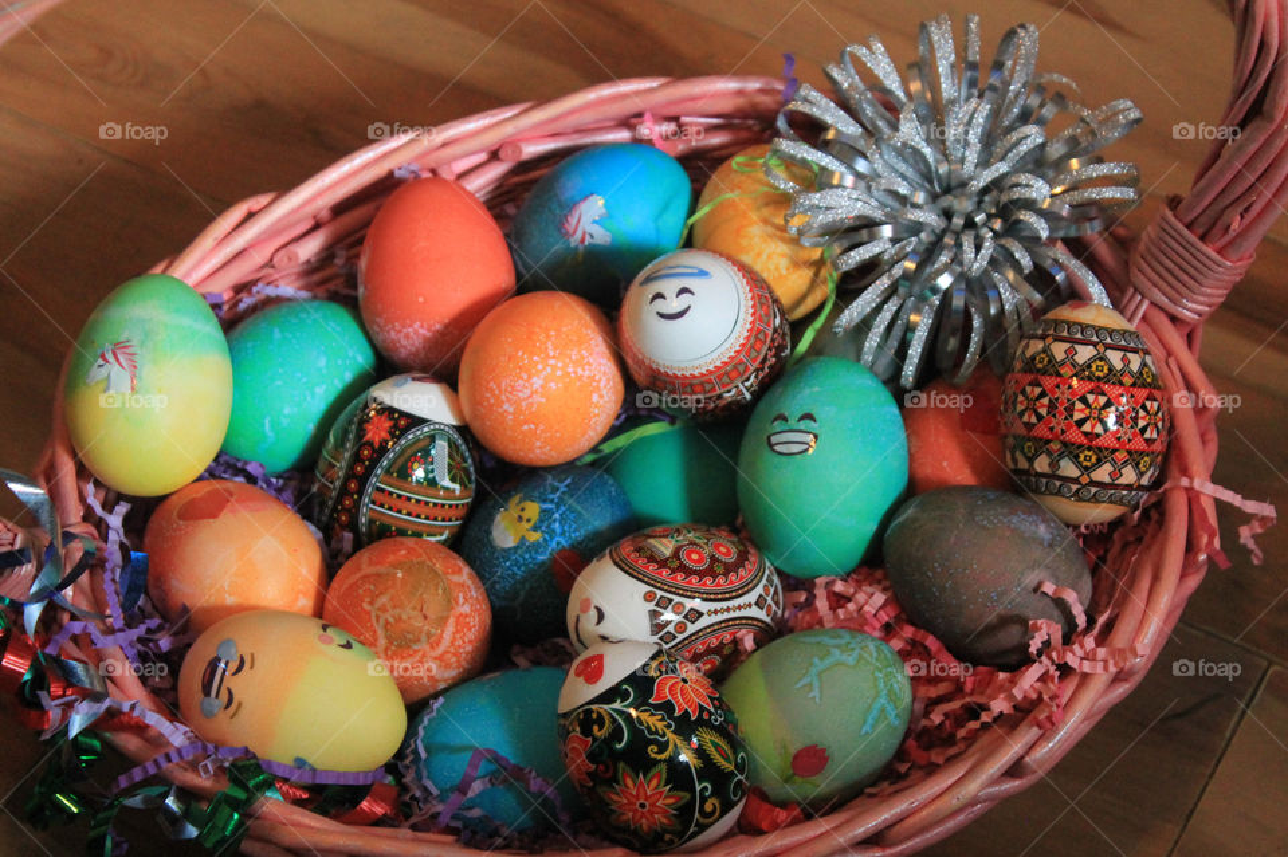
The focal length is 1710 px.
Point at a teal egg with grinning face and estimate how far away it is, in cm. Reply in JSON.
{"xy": [821, 467], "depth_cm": 44.2}
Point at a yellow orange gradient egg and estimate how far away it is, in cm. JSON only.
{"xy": [291, 691], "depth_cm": 40.0}
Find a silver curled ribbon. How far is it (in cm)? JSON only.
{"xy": [953, 195], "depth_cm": 47.2}
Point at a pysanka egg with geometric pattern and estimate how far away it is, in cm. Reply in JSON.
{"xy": [1084, 415], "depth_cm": 43.1}
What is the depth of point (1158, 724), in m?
0.472
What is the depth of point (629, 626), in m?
0.424
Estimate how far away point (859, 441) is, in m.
0.444
